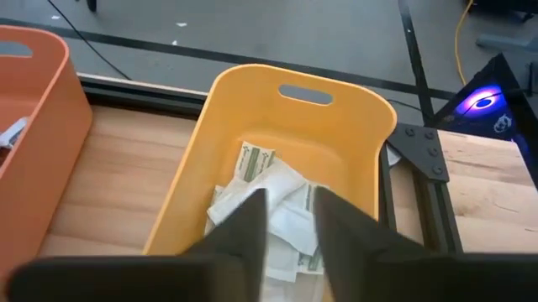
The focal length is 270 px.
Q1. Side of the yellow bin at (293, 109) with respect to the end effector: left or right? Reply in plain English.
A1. From the hand's current position, the yellow bin at (293, 109) is to the right.

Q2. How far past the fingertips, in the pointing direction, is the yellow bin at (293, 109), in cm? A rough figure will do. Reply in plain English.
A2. Counting only the direction the gripper points, the yellow bin at (293, 109) is ahead of the jaw tips by 15 cm.

